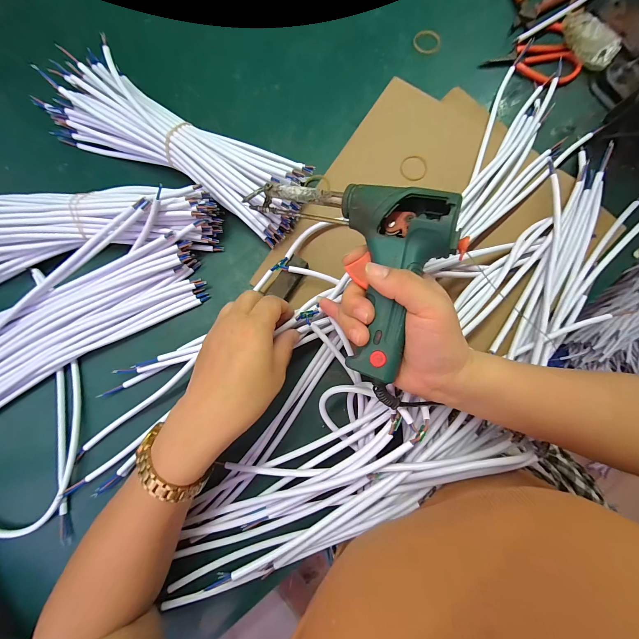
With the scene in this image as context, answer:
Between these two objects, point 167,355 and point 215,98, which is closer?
point 167,355

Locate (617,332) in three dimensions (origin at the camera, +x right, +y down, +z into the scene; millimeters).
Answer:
(676, 28, 647)

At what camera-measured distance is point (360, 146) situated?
338mm

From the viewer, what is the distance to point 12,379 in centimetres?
30.5

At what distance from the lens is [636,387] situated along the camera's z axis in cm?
21.4

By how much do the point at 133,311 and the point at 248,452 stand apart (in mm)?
202

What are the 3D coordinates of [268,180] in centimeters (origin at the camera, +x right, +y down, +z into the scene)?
(-5.2, -14.3, 29.3)

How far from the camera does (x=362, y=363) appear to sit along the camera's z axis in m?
0.216

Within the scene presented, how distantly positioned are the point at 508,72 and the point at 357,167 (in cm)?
22.4

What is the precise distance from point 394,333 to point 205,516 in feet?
0.886

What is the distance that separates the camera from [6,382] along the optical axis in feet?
0.995

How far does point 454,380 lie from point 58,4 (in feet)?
2.169

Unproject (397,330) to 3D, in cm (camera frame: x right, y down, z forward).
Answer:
(5.7, 0.8, 20.7)

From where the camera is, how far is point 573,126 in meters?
0.345

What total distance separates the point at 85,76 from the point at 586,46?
1.874ft

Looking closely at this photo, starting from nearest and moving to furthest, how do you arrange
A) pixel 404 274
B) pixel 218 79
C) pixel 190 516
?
1. pixel 404 274
2. pixel 190 516
3. pixel 218 79

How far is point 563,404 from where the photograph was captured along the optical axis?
20.7cm

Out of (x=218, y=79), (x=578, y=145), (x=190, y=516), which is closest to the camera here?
(x=190, y=516)

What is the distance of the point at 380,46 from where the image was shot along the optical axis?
36.5 centimetres

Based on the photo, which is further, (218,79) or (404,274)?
(218,79)

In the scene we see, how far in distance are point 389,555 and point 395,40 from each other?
0.537 metres

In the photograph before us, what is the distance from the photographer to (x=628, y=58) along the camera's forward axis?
1.122 feet
